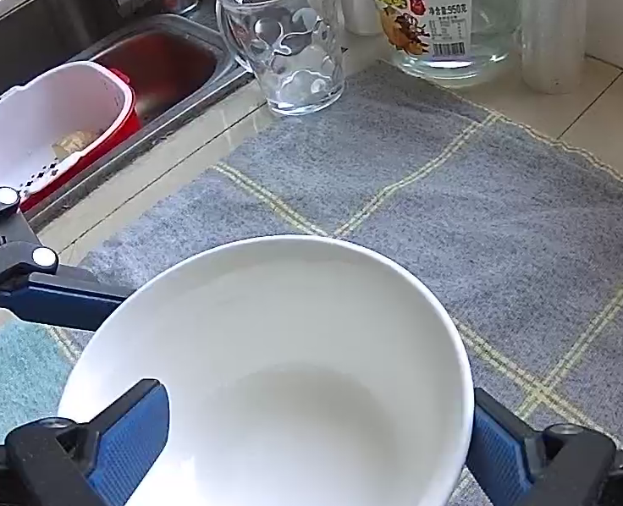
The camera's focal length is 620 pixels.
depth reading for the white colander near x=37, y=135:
610mm
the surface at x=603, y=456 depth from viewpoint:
84mm
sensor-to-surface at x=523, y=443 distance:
103mm
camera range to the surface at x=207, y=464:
161mm
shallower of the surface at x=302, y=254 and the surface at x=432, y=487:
The surface at x=432, y=487
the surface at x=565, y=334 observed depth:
291mm
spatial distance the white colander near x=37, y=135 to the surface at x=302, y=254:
541mm
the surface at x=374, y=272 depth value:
157mm
